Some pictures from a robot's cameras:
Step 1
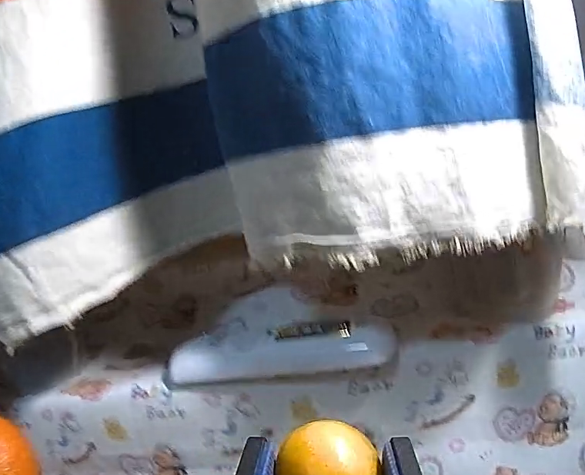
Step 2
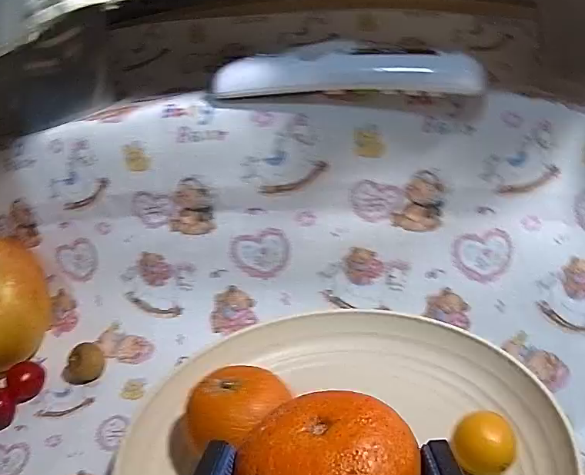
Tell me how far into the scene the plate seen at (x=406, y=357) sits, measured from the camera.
~23.9 centimeters

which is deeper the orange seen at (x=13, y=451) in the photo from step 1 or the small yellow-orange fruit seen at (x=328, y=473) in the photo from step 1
the orange

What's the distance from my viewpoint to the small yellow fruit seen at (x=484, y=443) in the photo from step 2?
~16.5 centimeters

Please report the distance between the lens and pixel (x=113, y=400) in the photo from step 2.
~24.5 centimeters

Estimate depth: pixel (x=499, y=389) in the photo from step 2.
~20.7 centimeters

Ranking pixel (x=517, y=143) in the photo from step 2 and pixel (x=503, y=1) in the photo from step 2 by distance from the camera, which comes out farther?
pixel (x=503, y=1) in the photo from step 2

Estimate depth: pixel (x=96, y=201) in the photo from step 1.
~25.5 centimeters

